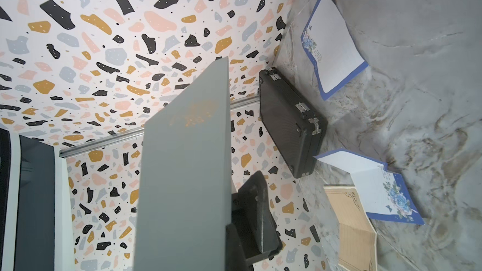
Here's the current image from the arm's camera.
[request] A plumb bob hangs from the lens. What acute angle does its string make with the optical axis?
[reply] 81°.
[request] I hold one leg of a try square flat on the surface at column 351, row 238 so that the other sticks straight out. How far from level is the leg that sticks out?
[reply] 63°.
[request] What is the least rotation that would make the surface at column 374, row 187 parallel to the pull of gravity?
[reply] 81°.
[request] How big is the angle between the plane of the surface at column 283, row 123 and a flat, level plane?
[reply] 1°.
